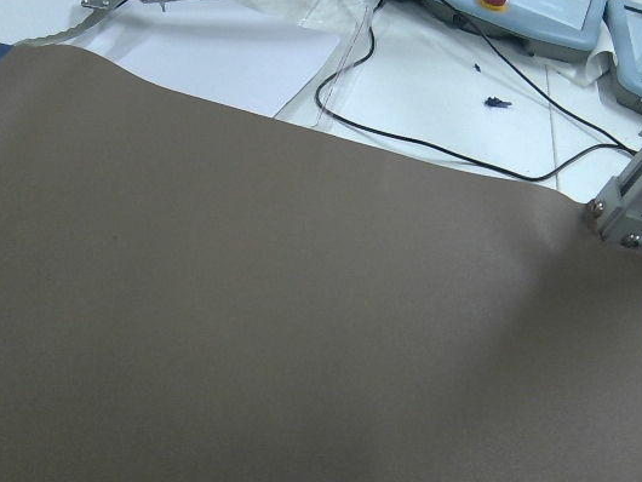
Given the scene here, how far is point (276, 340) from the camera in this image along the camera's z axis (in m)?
0.248

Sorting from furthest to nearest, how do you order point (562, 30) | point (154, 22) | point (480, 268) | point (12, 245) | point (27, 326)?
1. point (562, 30)
2. point (154, 22)
3. point (480, 268)
4. point (12, 245)
5. point (27, 326)

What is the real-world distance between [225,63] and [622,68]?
425mm

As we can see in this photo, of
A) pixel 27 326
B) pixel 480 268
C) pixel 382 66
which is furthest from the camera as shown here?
pixel 382 66

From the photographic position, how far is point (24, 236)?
259 mm

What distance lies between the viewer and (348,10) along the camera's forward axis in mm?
638

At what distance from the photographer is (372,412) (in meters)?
0.234

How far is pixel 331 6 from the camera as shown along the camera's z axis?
637 mm

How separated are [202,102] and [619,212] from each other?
246 mm

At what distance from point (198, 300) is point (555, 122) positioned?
46.4cm

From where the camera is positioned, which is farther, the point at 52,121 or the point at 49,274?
the point at 52,121

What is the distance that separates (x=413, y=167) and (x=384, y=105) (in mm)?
224

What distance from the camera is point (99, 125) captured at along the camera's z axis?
313 mm

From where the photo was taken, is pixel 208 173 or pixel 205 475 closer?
pixel 205 475

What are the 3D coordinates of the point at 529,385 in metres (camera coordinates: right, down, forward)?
(0.095, 0.066, 0.255)

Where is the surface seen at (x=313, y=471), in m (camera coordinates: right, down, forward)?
(-0.003, 0.089, 0.215)

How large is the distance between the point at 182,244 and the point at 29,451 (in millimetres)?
109

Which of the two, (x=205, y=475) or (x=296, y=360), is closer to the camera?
(x=205, y=475)

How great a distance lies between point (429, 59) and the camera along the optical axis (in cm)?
61.1

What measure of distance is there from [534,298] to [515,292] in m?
0.010

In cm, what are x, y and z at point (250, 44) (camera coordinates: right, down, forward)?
(-6.9, -19.1, 55.2)

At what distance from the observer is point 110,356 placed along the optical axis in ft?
0.755

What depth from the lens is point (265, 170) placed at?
12.38 inches
